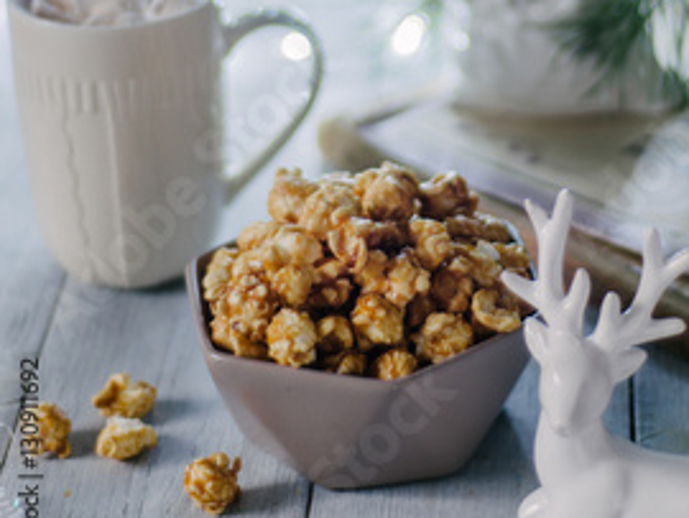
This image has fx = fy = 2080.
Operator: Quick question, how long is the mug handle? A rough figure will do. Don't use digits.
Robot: Eight centimetres.
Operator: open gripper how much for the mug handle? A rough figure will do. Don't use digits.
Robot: Four centimetres.
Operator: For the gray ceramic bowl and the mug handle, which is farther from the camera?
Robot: The mug handle.
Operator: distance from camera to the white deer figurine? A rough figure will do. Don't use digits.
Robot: Seventy centimetres.
